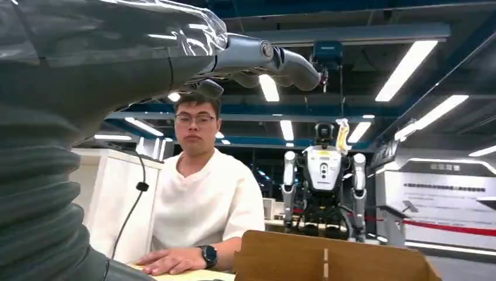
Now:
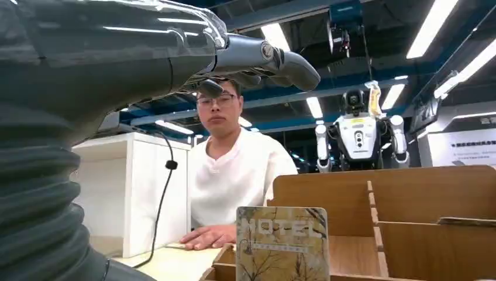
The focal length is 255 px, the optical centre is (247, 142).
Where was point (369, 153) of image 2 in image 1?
[331, 185]
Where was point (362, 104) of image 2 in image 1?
[331, 138]
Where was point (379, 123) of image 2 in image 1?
[343, 159]
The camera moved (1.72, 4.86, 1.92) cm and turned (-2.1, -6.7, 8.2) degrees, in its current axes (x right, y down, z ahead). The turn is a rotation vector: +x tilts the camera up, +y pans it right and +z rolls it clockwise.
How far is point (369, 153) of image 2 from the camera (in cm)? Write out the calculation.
In image 1: (331, 185)
Lens distortion: small
Without the rotation = (331, 185) rotated by (2.1, 6.7, -8.2) degrees = (370, 162)
Parallax in y = 162 − 153 = 9 px, too small to triangulate
Depth ≈ 112.4 cm
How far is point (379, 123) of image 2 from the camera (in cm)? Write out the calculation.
In image 1: (343, 159)
Lens distortion: small
Without the rotation = (343, 159) rotated by (2.1, 6.7, -8.2) degrees = (379, 134)
Parallax in y = 134 − 123 = 11 px
Pixels from centre = 134 − 142 = -8 px
Depth = (focal length × move down − pixels from centre × move ahead) ÷ parallax = (255 × 4.86 − (-8) × 1.92) ÷ 11 = (1239.3 − (-15.36)) ÷ 11 = 1254.66 ÷ 11 = 114.1 cm
